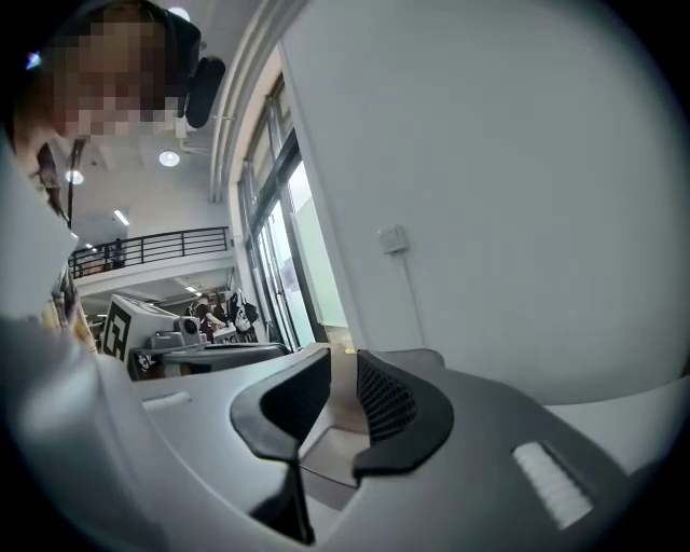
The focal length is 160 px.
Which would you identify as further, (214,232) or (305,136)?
(214,232)

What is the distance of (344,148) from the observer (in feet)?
2.177

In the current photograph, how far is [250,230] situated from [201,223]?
9.085 ft

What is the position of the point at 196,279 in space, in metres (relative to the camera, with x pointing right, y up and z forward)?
(-4.697, -0.314, 4.182)

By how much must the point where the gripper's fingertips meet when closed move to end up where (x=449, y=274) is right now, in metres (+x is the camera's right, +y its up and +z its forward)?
(0.334, 0.039, 0.350)

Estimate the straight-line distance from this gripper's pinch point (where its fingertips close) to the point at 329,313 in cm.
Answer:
155.6

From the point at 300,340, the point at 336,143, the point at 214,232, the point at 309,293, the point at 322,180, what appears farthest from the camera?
the point at 214,232

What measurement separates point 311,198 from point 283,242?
867mm

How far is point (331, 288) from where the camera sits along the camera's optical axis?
1.507 m

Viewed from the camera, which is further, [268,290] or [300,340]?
[268,290]

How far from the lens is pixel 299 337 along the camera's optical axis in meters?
2.284

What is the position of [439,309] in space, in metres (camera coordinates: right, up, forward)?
(0.319, -0.133, 0.491)

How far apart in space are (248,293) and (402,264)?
4.045 metres

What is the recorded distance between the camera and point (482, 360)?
38.8cm

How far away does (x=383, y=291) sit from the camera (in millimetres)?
648

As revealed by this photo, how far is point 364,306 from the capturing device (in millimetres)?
732

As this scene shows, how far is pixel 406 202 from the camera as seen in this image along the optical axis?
0.517 m

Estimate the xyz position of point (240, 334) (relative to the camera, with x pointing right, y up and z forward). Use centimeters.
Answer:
(-227.3, -143.7, 313.3)

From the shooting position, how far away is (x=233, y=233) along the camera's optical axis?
12.206ft

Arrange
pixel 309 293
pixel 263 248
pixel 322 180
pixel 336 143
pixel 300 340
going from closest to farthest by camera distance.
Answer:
pixel 336 143 < pixel 322 180 < pixel 309 293 < pixel 300 340 < pixel 263 248

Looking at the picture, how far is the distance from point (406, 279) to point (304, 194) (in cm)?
150.8

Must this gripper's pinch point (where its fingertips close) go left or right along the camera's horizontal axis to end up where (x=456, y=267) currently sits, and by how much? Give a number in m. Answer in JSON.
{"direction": "right", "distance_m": 0.348}

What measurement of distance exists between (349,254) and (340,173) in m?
0.397

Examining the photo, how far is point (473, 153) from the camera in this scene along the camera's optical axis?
1.085ft

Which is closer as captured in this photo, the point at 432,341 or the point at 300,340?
the point at 432,341

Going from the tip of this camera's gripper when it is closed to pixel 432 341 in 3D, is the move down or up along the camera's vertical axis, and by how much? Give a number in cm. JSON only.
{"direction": "down", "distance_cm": 20.2}

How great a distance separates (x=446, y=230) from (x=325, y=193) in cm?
61.3
